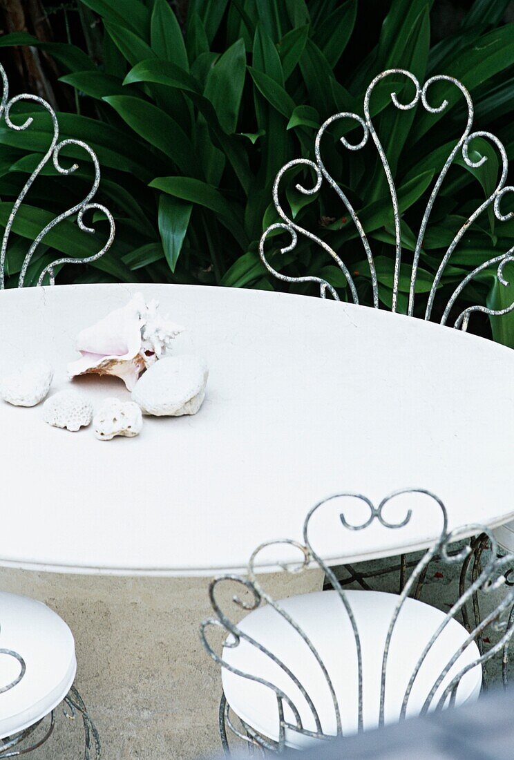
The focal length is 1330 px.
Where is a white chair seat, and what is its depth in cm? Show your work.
Location: (343, 661)
Edge pixels: (222, 675), (477, 647)
Span in the image = √((477 - 222)² + (675 - 647)²) = 257 px
True span ≈ 35.4 cm
Depth = focal length × true span / span in the image = 1330 × 35.4 / 257 = 183.2 cm
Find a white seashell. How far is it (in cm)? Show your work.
Location: (124, 341)
Edge pixels: (68, 372), (168, 320)
Span in the image = √((168 - 68)² + (372 - 320)²) = 113 px
True span ≈ 17.7 cm
Depth = focal length × true span / span in the image = 1330 × 17.7 / 113 = 208.3 cm
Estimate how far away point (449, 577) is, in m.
2.81
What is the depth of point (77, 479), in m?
1.82
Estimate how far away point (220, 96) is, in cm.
300.4
